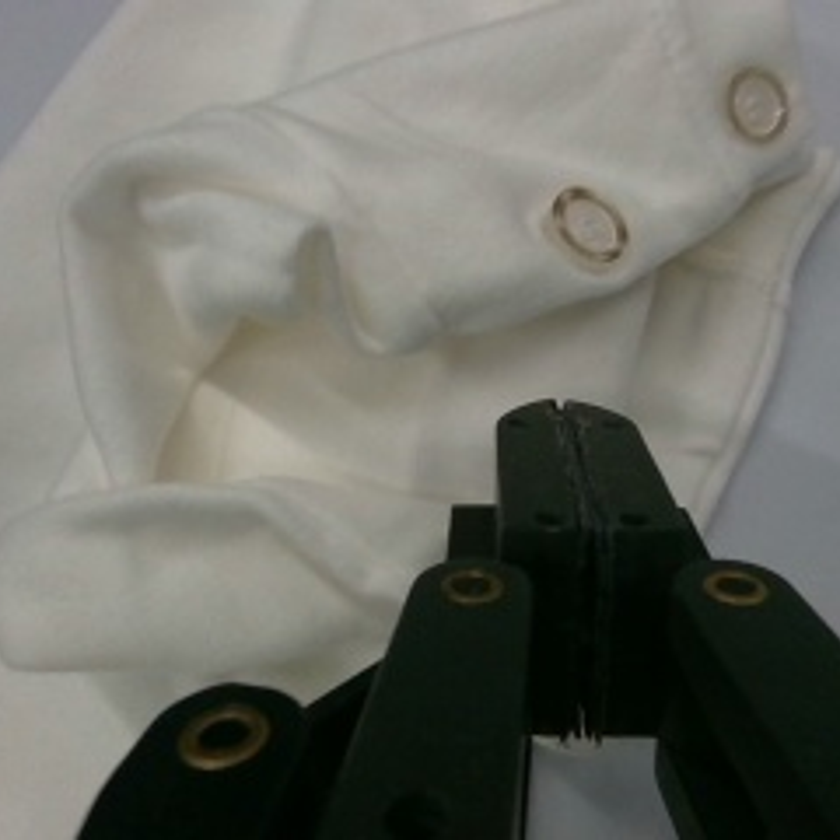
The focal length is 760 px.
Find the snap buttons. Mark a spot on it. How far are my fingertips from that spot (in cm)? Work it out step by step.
Where the fingertips would meet: at (555, 463), depth ≈ 11.2 cm
Snap buttons: at (589, 222), depth ≈ 11.6 cm
Ahead = object depth - fingertip depth = 11.6 - 11.2 = 0.4 cm
Right of the fingertips ≈ 0.6 cm
Down from the fingertips ≈ -3.7 cm
Straight-line distance = √(ahead² + right² + down²) = √(0.4² + 0.6² + (-3.7)²) = 3.8 cm
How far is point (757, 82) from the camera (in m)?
0.123
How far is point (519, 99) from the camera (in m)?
0.118
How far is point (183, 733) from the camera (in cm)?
6.0
